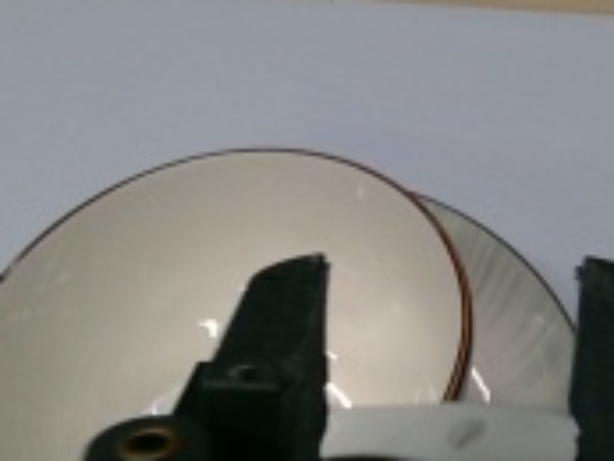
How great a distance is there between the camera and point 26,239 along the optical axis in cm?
30.7

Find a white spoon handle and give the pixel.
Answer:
(459,441)

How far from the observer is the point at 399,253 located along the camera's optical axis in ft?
0.614

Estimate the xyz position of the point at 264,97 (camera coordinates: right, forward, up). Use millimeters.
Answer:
(-17, 338, 57)

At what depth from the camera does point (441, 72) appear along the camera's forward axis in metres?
0.326

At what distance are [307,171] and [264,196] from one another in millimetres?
14

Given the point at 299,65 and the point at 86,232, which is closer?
the point at 86,232

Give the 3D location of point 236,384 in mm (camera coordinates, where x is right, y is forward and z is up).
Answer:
(-6, 71, -14)

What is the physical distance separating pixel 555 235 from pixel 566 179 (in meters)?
0.028

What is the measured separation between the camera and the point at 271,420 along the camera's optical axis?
0.071 m

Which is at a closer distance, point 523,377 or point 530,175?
point 523,377

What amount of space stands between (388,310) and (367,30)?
0.200 m

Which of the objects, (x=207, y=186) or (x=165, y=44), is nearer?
(x=207, y=186)

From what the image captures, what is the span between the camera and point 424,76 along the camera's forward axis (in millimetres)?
327

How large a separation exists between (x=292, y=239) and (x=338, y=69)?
155 mm

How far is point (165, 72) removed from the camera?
1.196ft

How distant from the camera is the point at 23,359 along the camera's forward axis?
0.605 feet

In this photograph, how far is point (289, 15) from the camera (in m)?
0.378
